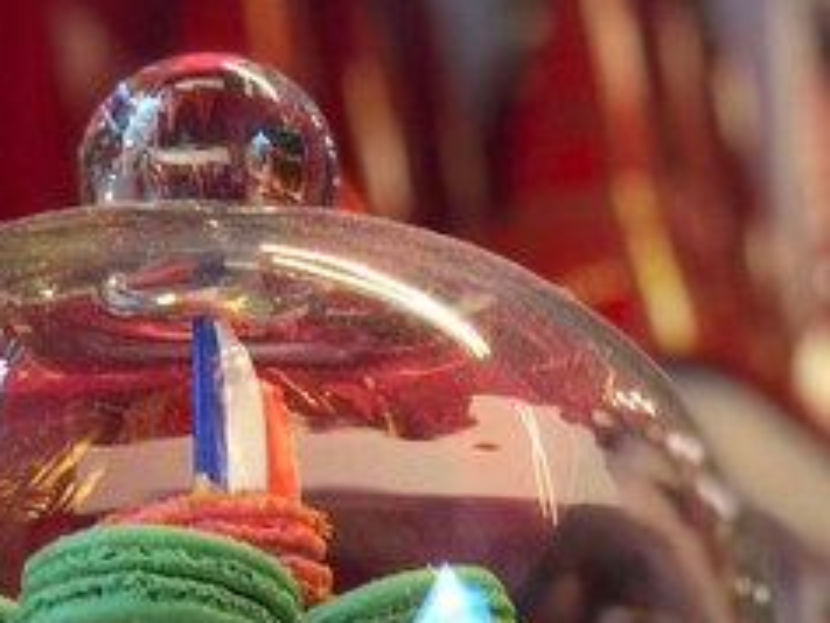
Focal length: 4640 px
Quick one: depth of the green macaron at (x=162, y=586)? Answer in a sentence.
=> The range from the camera to the green macaron at (x=162, y=586) is 82 cm.
